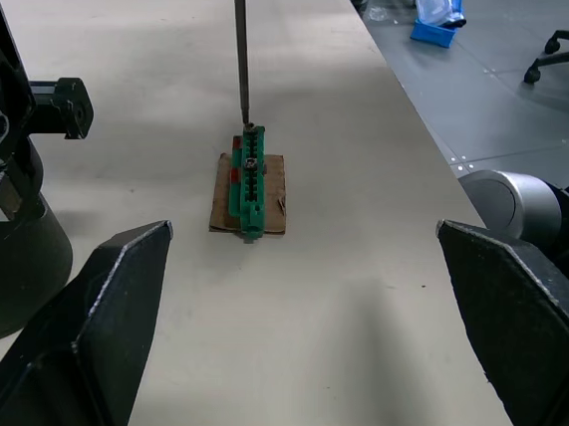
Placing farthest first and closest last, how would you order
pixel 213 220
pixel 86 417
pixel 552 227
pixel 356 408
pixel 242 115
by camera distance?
pixel 552 227, pixel 242 115, pixel 213 220, pixel 356 408, pixel 86 417

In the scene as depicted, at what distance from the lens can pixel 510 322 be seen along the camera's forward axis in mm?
72

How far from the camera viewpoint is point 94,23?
0.23 metres

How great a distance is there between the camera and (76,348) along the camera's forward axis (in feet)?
0.18

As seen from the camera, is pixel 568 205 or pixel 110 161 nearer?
pixel 110 161

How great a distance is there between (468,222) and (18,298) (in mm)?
151

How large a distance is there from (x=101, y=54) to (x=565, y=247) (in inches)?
13.44

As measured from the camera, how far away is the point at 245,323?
0.392ft

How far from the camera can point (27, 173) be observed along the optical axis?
9.2 centimetres

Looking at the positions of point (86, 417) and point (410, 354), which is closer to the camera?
point (86, 417)

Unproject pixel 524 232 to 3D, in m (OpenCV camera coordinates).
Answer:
(0.178, 0.014, 0.293)

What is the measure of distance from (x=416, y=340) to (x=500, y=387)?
0.04 metres

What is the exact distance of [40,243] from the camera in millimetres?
107

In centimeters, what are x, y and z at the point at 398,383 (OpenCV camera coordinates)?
(3.2, 4.8, 11.2)

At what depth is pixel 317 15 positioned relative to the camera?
0.848 ft

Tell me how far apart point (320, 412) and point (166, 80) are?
6.65 inches

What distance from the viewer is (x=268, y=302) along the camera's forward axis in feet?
0.41

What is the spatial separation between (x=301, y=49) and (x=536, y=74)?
1.57 meters

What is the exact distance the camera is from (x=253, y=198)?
0.446ft

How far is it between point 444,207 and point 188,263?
0.10 meters

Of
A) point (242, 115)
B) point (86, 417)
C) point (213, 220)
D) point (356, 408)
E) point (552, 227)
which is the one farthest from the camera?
point (552, 227)

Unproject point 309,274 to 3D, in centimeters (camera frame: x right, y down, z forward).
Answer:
(0.8, 2.0, 13.2)

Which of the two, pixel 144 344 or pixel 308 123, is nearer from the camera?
pixel 144 344
